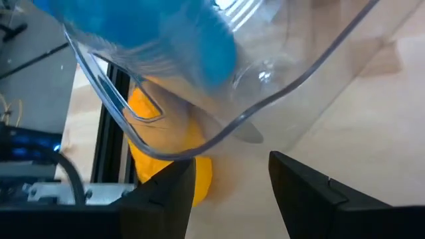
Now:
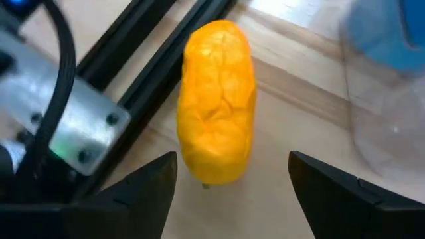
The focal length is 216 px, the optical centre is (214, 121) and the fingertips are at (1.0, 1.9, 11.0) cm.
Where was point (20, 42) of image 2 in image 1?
[58, 183]
